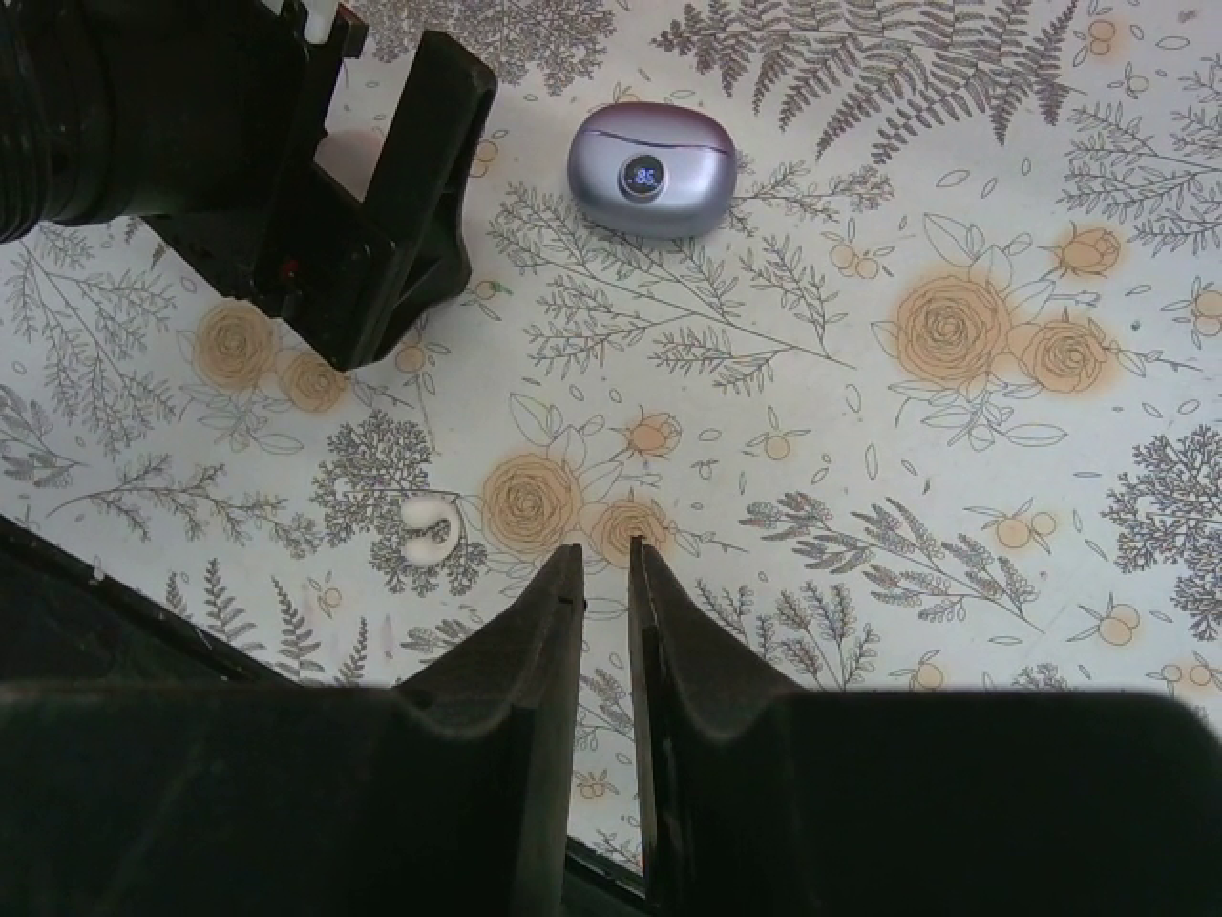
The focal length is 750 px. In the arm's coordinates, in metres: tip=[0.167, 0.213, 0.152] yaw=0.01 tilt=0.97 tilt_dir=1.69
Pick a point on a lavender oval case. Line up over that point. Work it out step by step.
Lavender oval case: at (652, 167)
Going straight down, the gripper lands at: (669, 550)
Error right in the picture: about -0.002 m
Error up in the picture: about 0.138 m
Picture right, in the arm's axes = (cos(yaw), sin(yaw)) = (cos(0.01), sin(0.01)) = (1.000, 0.010)
Picture up, in the arm's axes = (-sin(yaw), cos(yaw)) = (-0.010, 1.000)
Move = error right * picture right + error up * picture up = -0.002 * (1.000, 0.010) + 0.138 * (-0.010, 1.000) = (-0.003, 0.138) m
Target = tip + move = (0.167, 0.213) + (-0.003, 0.138) = (0.164, 0.351) m
Distance to move = sqrt((-0.003)^2 + 0.138^2) = 0.138 m
Lined up to begin with (within 0.02 m)? 0.138 >= 0.02, so no
